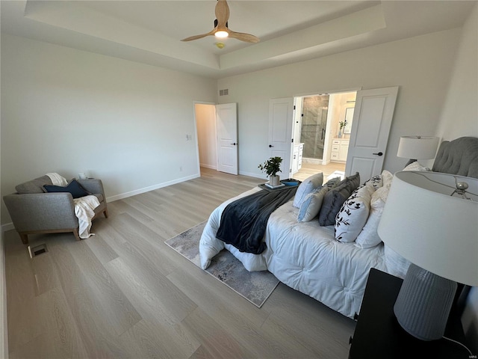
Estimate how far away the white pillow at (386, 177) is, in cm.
191.7
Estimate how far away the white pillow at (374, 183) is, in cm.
192.4
